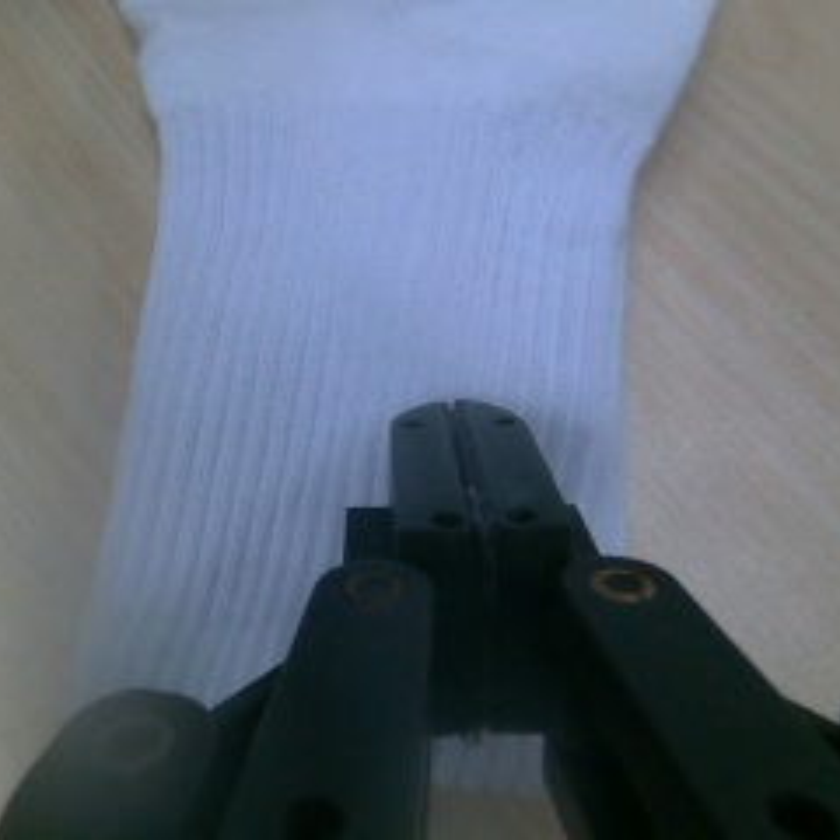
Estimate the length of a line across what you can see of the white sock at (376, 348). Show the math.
Physical size ~ 7.6 cm
Endpoints: (140, 332), (622, 365)
Apparent size = sqrt((622 - 140)**2 + (365 - 332)**2) = 483 px
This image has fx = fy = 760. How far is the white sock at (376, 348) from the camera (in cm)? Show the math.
Depth = focal length * physical size / apparent size = 760 * 7.6 / 483 = 12.0 cm
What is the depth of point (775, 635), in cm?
11.2
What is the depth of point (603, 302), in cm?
11.4
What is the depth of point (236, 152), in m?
0.122
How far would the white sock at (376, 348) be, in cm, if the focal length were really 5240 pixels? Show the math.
Depth = focal length * physical size / apparent size = 5240 * 7.6 / 483 = 82.5 cm
